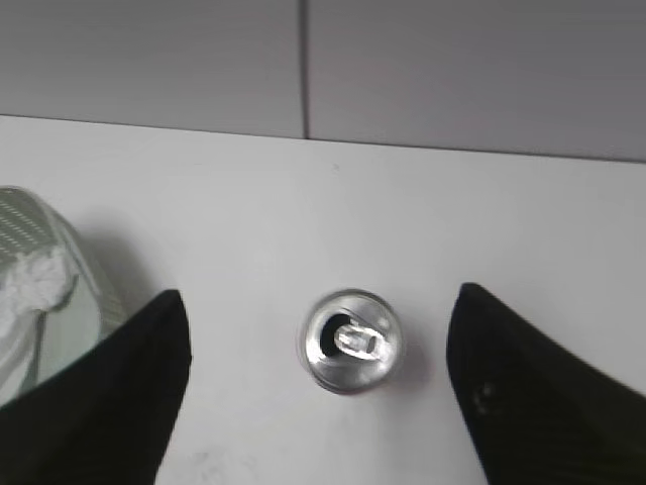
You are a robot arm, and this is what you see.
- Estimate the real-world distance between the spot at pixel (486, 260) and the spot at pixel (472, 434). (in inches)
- 12.1 in
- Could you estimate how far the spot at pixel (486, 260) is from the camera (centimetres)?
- 39.9 cm
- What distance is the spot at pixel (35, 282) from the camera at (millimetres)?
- 403 mm
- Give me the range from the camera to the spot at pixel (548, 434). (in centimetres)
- 7.5 cm
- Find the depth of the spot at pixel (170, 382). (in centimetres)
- 10.7 cm
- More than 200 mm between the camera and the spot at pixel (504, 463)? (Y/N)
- N
